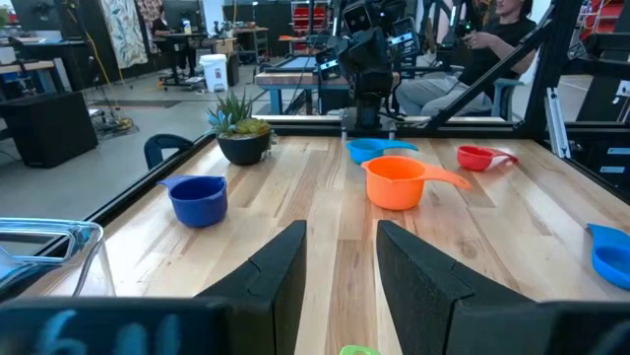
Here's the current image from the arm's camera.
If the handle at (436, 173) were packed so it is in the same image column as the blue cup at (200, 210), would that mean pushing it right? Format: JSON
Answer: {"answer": "no"}
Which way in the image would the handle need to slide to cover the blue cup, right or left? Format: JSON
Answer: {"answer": "left"}
